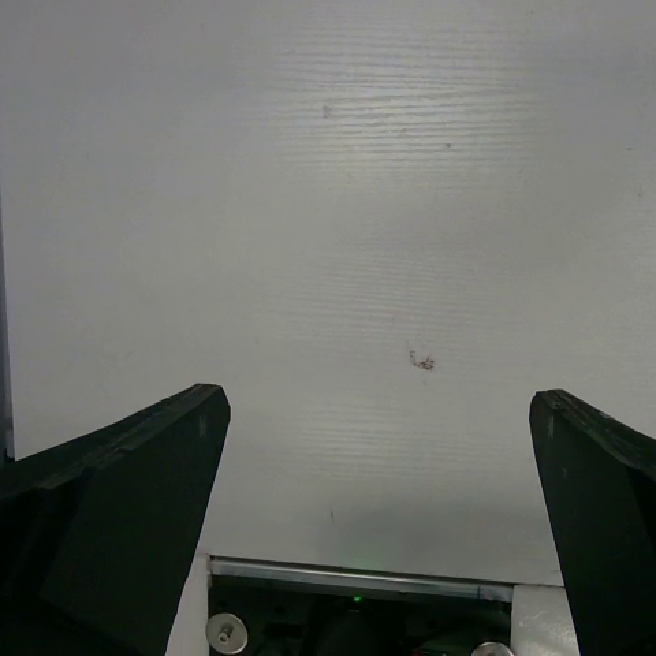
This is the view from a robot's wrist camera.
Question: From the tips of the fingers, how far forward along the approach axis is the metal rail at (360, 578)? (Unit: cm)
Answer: 1.6

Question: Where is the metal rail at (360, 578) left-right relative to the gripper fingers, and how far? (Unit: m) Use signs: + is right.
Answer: -0.018

